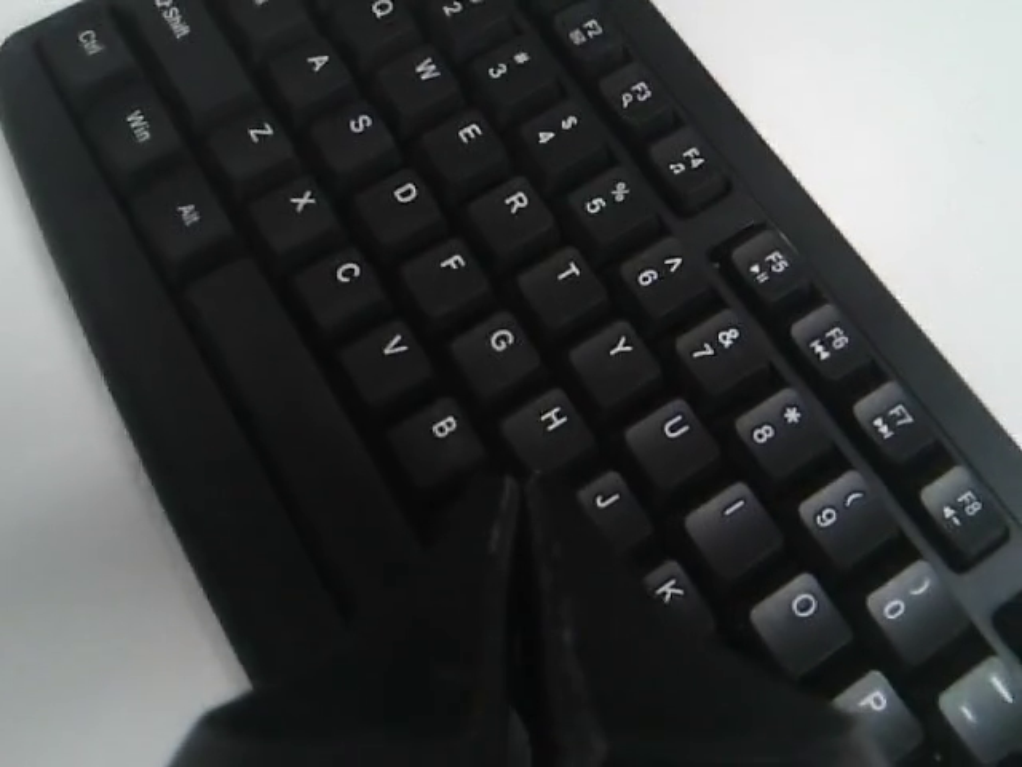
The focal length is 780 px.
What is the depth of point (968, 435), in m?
0.151
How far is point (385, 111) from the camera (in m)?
0.170
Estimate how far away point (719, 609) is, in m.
0.140
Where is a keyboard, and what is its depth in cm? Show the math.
Pixel: (385, 248)
Opposite edges: (107, 382), (962, 382)
Span in the image = 962 - 107 = 855 px
Real span ~ 16.8 cm
Depth = focal length * real span / span in the image = 780 * 16.8 / 855 = 15.3 cm
